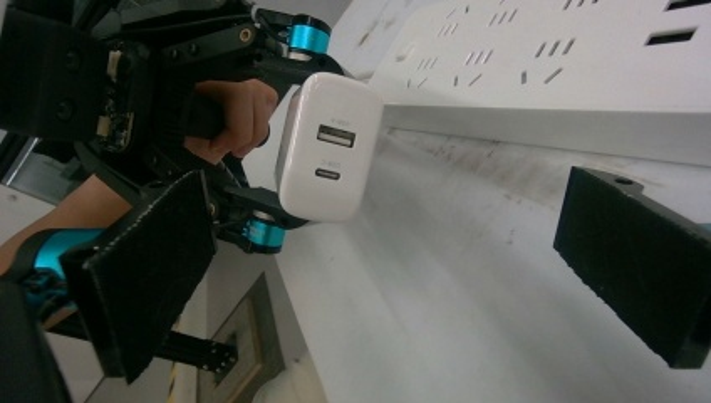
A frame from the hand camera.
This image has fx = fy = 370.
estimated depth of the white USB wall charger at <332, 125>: 11.7cm
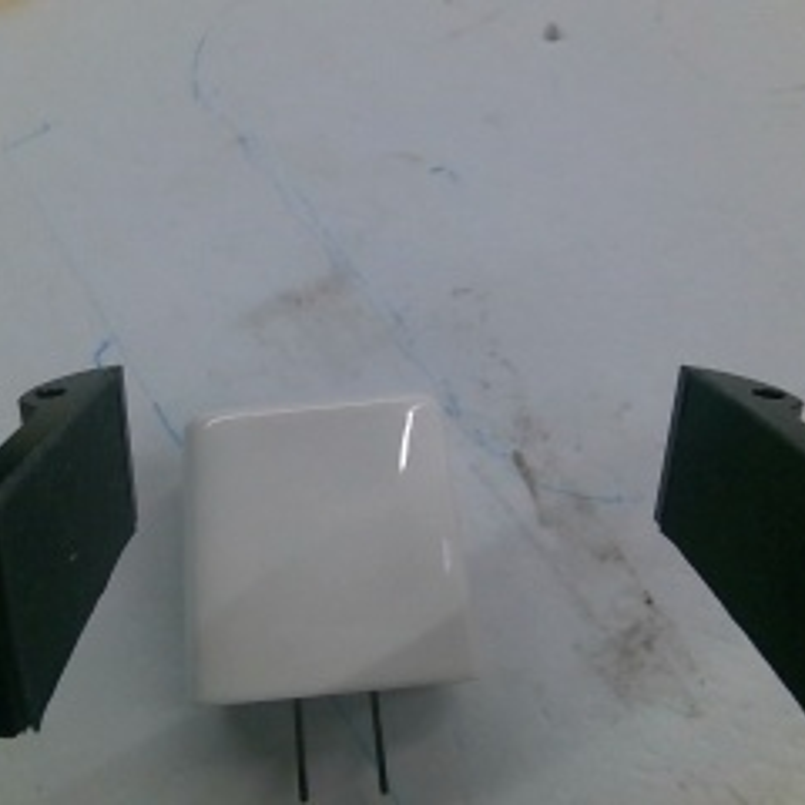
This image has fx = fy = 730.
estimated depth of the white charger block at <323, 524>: 12.0cm
